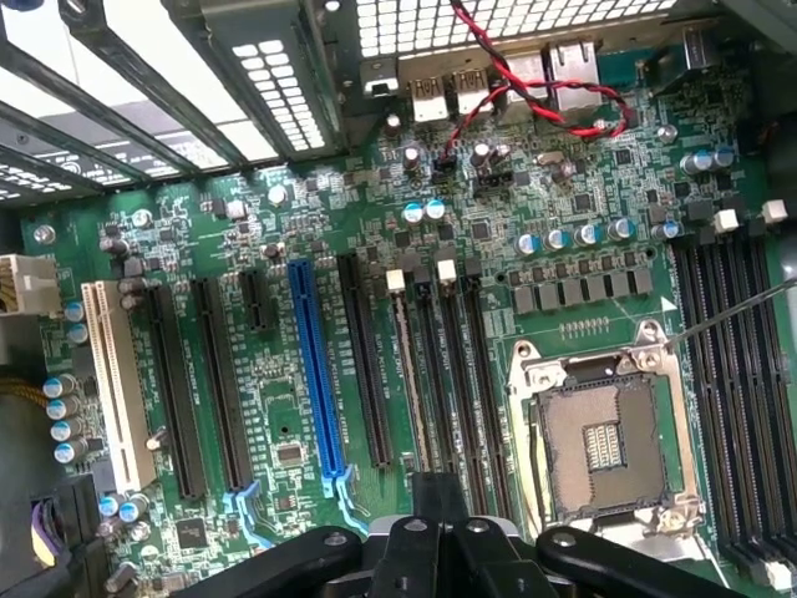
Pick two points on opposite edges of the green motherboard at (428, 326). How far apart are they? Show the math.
Physical size ≈ 16.8 cm
Edge pixels: (377, 131), (476, 508)
Size in the image = √((476 − 377)² + (508 − 131)²) = 390 px
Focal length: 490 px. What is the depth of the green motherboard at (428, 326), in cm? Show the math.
Distance = focal length × physical size / size in the image = 490 × 16.8 / 390 = 21.1 cm
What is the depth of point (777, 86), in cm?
20.0
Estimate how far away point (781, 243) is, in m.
0.214
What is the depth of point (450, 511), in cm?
11.1
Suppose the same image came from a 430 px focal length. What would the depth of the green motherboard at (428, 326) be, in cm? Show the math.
Distance = focal length × physical size / size in the image = 430 × 16.8 / 390 = 18.5 cm
